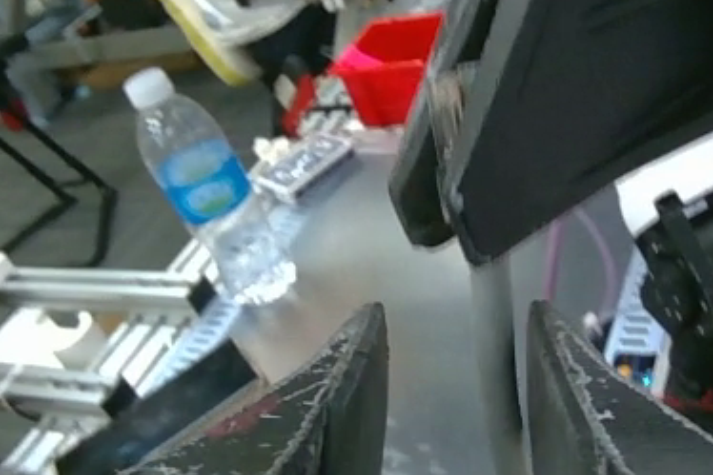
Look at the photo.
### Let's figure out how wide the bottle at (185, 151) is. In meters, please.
0.06 meters wide.

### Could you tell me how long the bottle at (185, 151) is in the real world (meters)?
Around 0.23 meters, longest side.

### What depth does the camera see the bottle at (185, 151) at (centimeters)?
65 centimeters from the camera.

